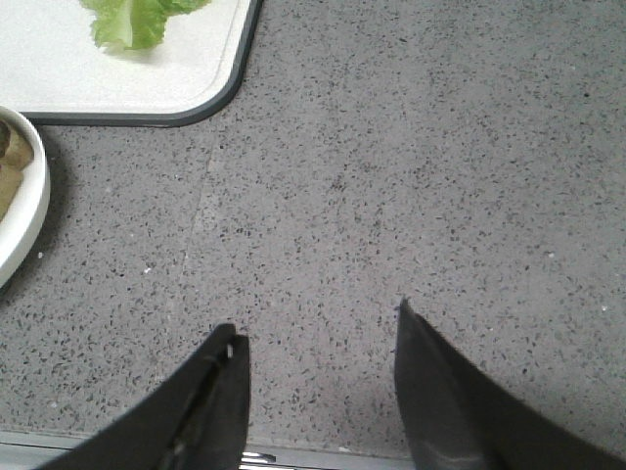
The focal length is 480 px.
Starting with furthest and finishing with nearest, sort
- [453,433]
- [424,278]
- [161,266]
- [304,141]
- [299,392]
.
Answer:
[304,141]
[161,266]
[424,278]
[299,392]
[453,433]

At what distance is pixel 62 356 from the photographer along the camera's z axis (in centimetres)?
25.4

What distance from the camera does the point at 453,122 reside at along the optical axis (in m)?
0.30

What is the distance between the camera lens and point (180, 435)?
7.0cm

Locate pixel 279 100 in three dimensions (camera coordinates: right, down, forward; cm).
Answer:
(-2.1, -8.4, 33.0)

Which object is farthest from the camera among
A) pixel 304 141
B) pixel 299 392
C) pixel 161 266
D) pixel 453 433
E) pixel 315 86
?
pixel 315 86

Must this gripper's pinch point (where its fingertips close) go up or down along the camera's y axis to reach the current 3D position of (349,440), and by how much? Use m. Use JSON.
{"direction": "down", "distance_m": 0.066}

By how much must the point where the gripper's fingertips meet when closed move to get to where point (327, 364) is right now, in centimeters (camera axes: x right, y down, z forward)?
(0.6, 3.7, 12.0)

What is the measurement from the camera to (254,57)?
35.5 cm

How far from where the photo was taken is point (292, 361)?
239 mm

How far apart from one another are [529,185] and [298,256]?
5.38 inches

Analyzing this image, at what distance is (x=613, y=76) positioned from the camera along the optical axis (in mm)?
308

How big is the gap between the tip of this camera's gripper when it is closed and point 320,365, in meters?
0.13

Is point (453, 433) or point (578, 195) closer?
point (453, 433)

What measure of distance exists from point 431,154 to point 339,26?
135 mm

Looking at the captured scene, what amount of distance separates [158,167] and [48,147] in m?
0.09

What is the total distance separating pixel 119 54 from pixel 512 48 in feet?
0.93

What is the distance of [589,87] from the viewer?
306 mm

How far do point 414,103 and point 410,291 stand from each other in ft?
0.43

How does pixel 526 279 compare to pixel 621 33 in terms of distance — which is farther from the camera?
pixel 621 33

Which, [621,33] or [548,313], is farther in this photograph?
[621,33]

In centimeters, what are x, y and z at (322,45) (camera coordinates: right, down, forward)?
(0.9, -13.0, 35.3)

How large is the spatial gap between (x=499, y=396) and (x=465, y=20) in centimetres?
33.3

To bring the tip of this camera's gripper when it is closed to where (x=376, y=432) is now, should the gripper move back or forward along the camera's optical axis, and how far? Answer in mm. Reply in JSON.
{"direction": "forward", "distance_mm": 103}

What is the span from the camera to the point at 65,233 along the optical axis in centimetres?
29.3

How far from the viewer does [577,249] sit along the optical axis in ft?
0.83

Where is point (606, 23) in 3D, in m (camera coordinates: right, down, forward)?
(0.204, -0.137, 0.332)
